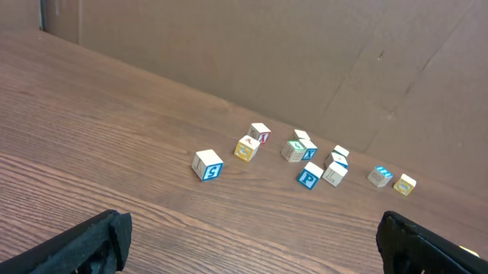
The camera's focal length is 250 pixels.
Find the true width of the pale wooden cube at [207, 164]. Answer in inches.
1.5 in

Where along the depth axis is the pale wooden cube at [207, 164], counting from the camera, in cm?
34.0 cm

